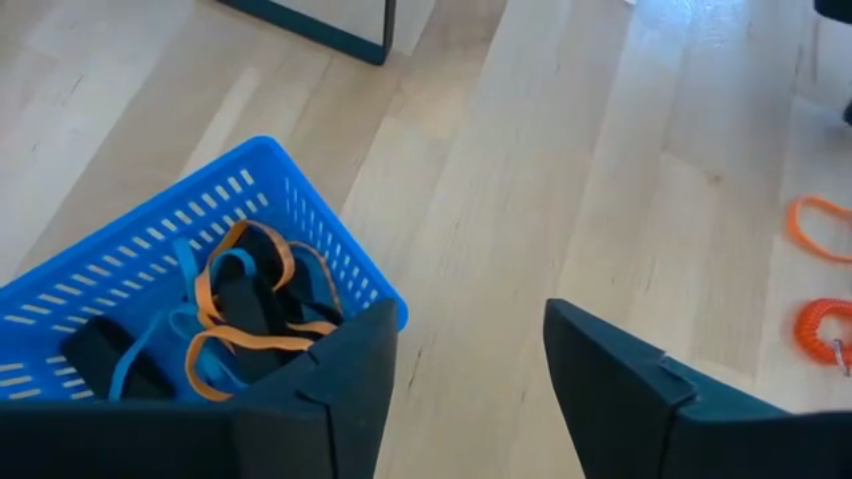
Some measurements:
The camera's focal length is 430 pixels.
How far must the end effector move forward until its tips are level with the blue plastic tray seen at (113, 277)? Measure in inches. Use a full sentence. Counting only the direction the gripper points, the blue plastic tray seen at (113, 277) is ahead of the jaw tips by 3.5 in.
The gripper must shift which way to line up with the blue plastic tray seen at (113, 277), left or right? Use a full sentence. To line up with the blue plastic tray seen at (113, 277), the gripper must shift left.
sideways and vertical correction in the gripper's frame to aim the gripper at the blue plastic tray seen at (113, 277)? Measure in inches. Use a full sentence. Move the gripper 6.3 in to the left and 1.1 in down.
